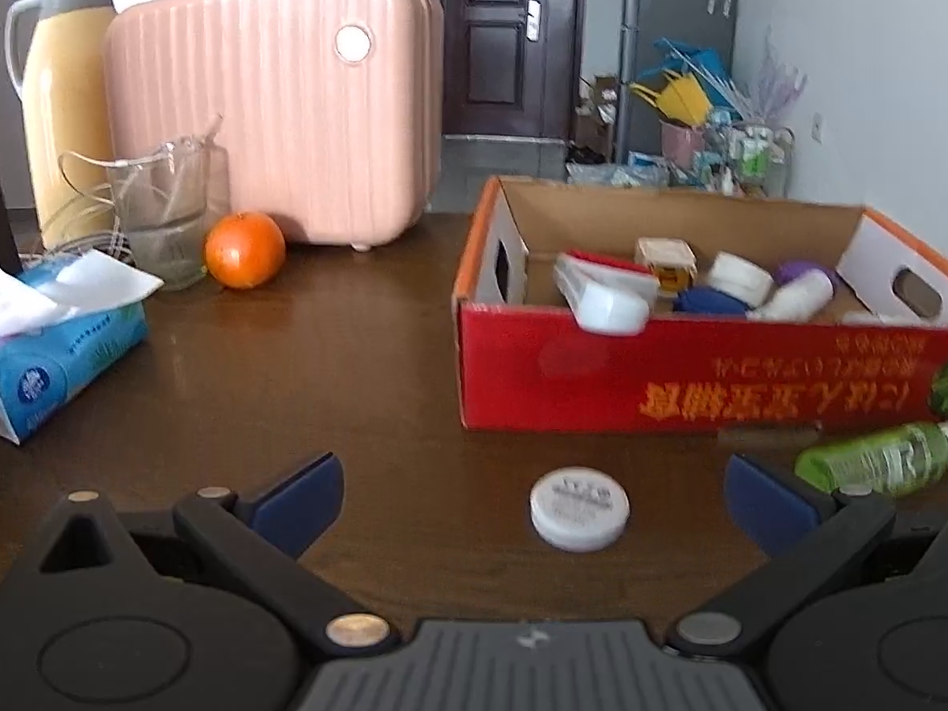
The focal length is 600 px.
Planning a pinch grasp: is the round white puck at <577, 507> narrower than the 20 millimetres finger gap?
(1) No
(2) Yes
(1)
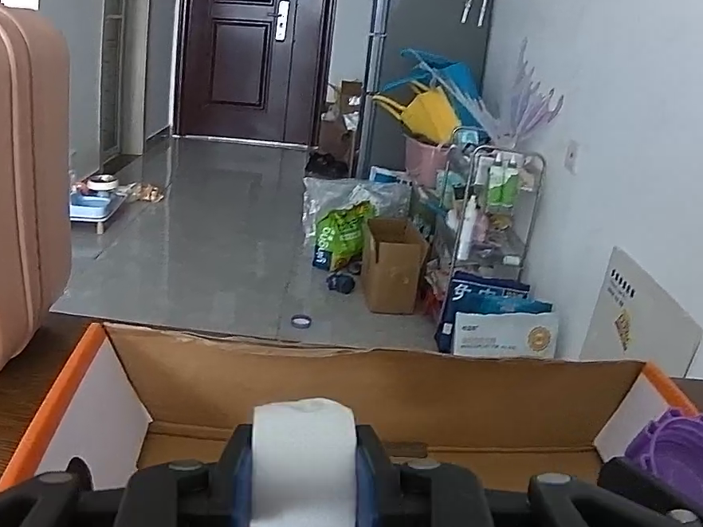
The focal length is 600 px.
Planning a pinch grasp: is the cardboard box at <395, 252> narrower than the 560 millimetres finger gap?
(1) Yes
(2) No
(1)
